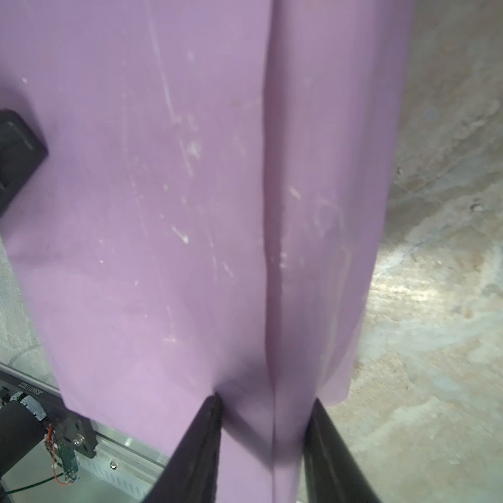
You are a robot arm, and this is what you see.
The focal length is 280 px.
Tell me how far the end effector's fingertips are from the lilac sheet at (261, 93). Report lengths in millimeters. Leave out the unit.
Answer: 89
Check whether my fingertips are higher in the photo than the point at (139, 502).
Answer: yes
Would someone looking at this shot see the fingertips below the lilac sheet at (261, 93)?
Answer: yes
